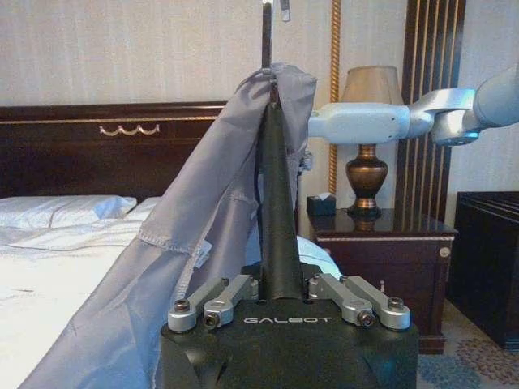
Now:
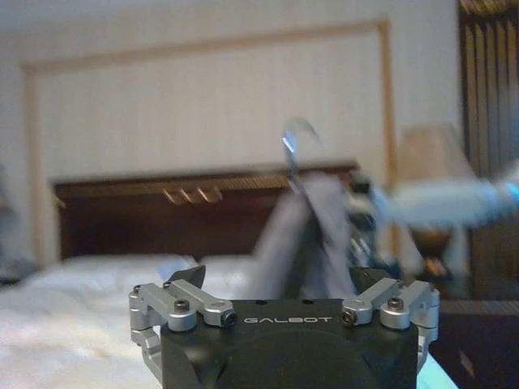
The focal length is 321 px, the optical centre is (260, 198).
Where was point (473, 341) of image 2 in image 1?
[392, 269]
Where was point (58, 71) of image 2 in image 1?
out of view
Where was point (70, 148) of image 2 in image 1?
out of view
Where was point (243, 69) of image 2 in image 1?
out of view
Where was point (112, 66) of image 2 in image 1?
out of view
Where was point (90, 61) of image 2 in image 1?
out of view
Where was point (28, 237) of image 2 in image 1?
out of view
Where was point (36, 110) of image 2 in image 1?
out of view
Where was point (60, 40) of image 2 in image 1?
out of view
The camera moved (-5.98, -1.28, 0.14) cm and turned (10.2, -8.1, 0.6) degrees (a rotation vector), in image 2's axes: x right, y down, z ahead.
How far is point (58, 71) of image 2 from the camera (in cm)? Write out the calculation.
Match in image 1: out of view, so can't triangulate
Depth by eye ≈ 232.4 cm
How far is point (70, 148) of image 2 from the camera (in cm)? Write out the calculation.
Match in image 1: out of view, so can't triangulate
Depth by eye ≈ 231.9 cm
